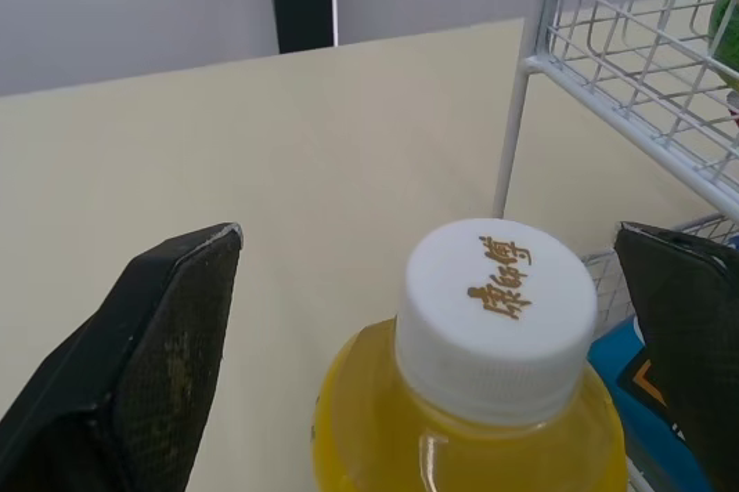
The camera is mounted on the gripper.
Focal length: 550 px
Prompt: The white cap at <497, 315>: how wide?
(1) 28 mm (2) 60 mm
Response: 1

Prompt: Quick check: how far is the white cap at <497, 315> from the yellow bottle at <462, 409>?
Response: 15 mm.

